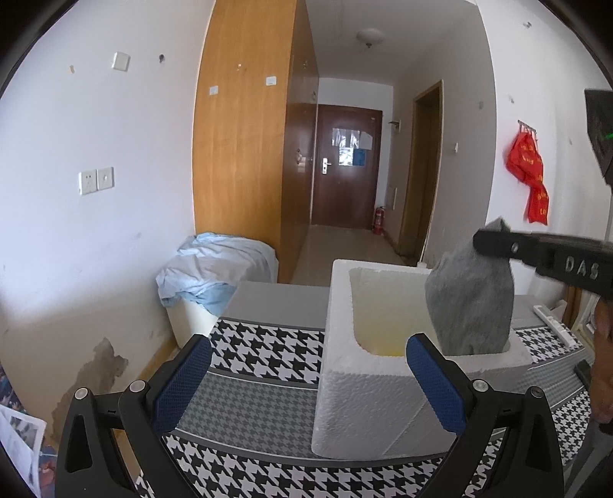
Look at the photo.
Quick one: the white foam box at (345,402) or the dark door at (346,172), which is farther out from the camera?
1) the white foam box
2) the dark door
Answer: 2
How far from the camera would you say the houndstooth cloth at (268,344) is?
1) 60 centimeters
2) 35 centimeters
Answer: 2
I'd like the distance from the camera to the grey sock at (470,302).
1) 15 centimeters
2) 4 centimeters
3) 7 centimeters
Answer: 1
Given the spot at (114,206) and the spot at (406,86), return the one closer to the camera.
1) the spot at (406,86)
2) the spot at (114,206)
Answer: 2
Measure the houndstooth cloth at (268,344) to the spot at (406,86), straight line.
1) 236 centimeters
2) 118 centimeters
3) 167 centimeters
4) 334 centimeters
Answer: 4
Seen from the camera, which is farther off, the spot at (372,310) or the spot at (381,165)?
1) the spot at (381,165)
2) the spot at (372,310)
Answer: 1
Work out how far the spot at (215,294) is from the camera's viewpoint.
1) 48 centimeters
2) 24 centimeters
3) 97 centimeters
Answer: 3
What is the depth value of the spot at (290,239)?
1) 180 centimeters
2) 92 centimeters
3) 128 centimeters
Answer: 1
